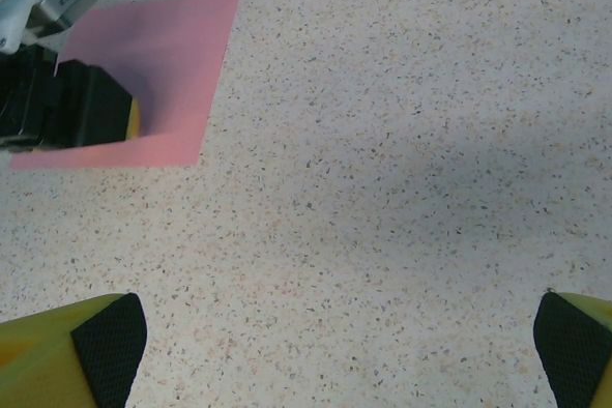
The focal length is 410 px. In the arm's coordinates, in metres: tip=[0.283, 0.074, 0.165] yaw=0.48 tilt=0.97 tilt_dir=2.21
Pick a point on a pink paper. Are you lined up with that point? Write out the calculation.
Pink paper: at (162, 48)
Where the gripper would land if it went straight down: (401, 352)
Gap right in the image ≈ -0.207 m
Gap up in the image ≈ 0.270 m
Image right, in the arm's axes = (cos(yaw), sin(yaw)) = (cos(0.48), sin(0.48)) = (0.887, 0.462)
Image up, in the arm's axes = (-sin(yaw), cos(yaw)) = (-0.462, 0.887)
Move = gap right * image right + gap up * image up = -0.207 * (0.887, 0.462) + 0.270 * (-0.462, 0.887) = (-0.308, 0.144) m
New position = tip + move = (0.283, 0.074) + (-0.308, 0.144) = (-0.025, 0.218) m
Distance to move = sqrt((-0.308)^2 + 0.144^2) = 0.340 m
Lined up (within 0.02 m)? 0.340 >= 0.02, so no
